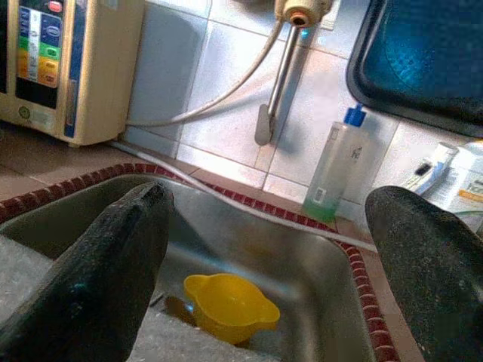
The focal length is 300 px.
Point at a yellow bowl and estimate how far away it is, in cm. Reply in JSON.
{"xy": [226, 305], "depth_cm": 44.3}
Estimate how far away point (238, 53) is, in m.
0.565
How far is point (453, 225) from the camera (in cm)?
7.2
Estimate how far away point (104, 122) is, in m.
0.522
